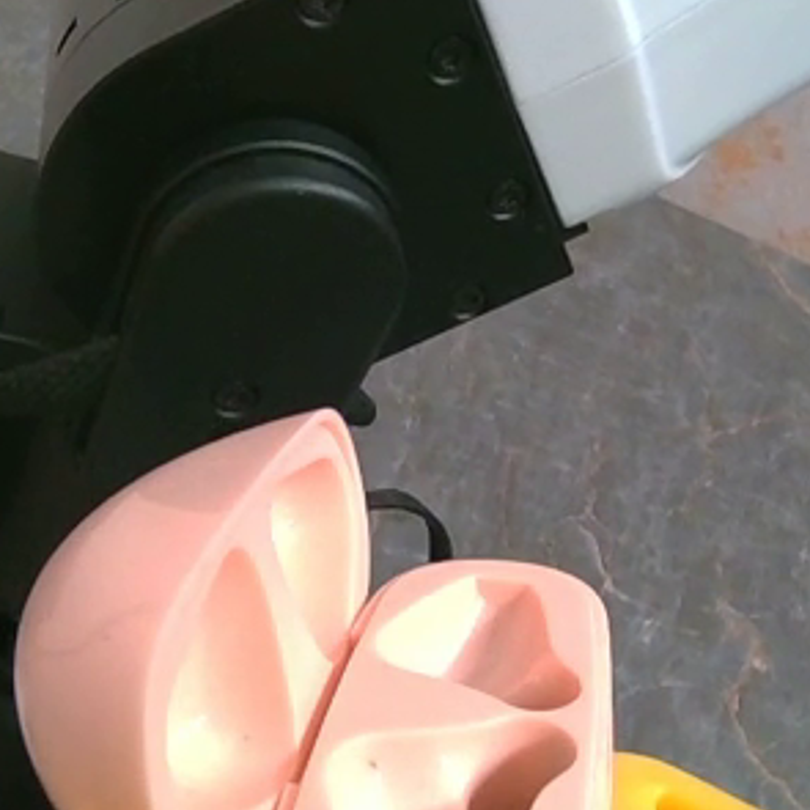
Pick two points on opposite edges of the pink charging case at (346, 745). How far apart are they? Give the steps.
Real size ≈ 3.8 cm
Endpoints: (28, 745), (610, 745)
Size in the image = 610 − 28 = 582 px
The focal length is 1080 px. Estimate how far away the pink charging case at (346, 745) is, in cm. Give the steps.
Depth = focal length × real size ÷ size in the image = 1080 × 3.8 ÷ 582 = 7.1 cm
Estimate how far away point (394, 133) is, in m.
0.13
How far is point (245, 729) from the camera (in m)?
0.07
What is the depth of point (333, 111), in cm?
13.0
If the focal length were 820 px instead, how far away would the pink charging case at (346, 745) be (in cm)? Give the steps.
Depth = focal length × real size ÷ size in the image = 820 × 3.8 ÷ 582 = 5.4 cm
